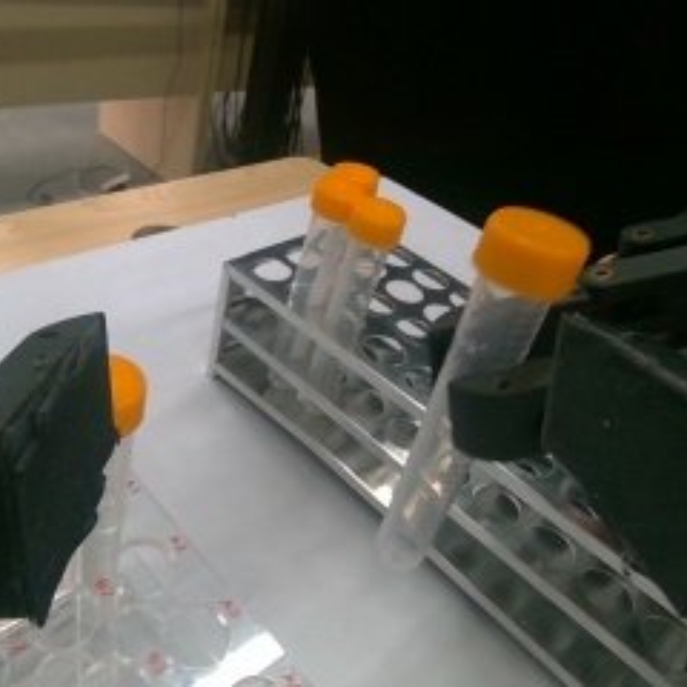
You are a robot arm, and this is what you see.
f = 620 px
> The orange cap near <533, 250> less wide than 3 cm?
yes
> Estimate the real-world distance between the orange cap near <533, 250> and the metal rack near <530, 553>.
approx 15.1 cm
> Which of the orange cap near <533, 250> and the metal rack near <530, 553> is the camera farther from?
Looks like the metal rack.
